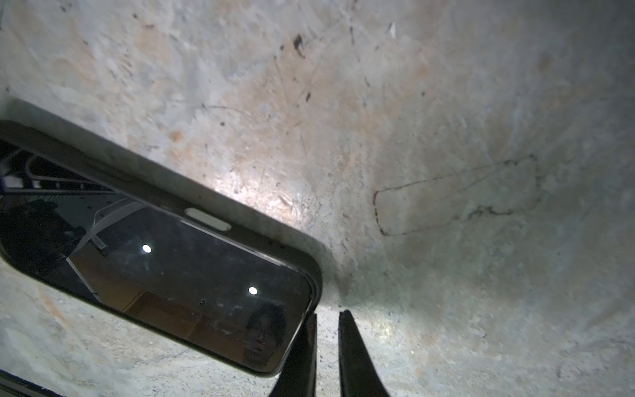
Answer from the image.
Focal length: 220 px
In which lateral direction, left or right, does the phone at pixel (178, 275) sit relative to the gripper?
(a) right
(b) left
b
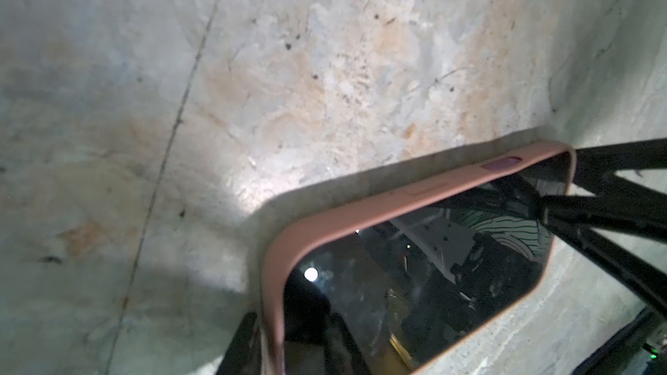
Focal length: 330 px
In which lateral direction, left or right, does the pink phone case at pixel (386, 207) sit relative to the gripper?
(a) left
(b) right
b
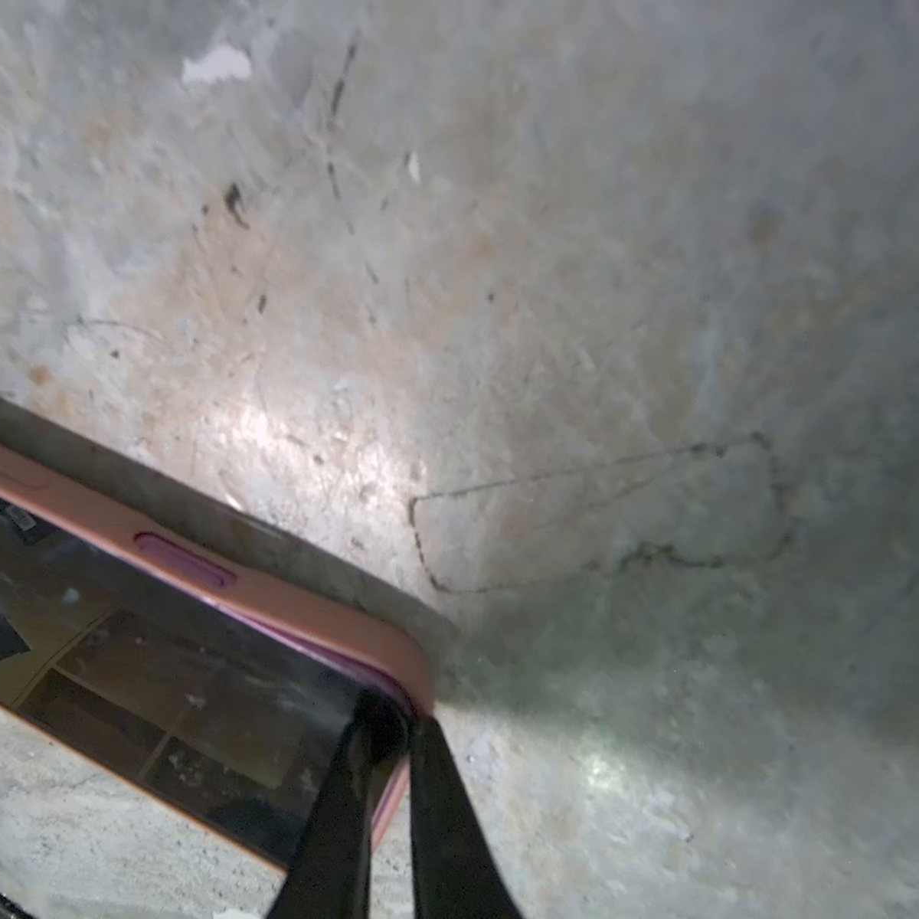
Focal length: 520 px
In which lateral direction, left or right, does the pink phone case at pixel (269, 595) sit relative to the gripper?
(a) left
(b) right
a
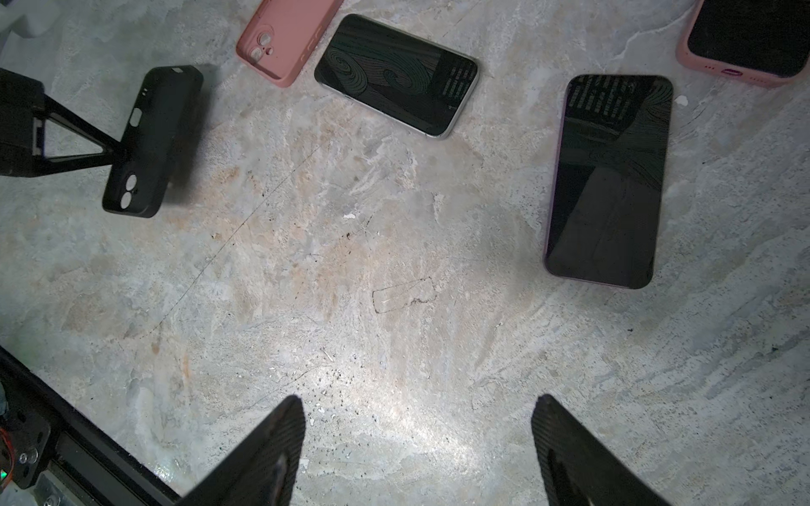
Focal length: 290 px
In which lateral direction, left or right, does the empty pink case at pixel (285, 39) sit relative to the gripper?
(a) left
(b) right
a
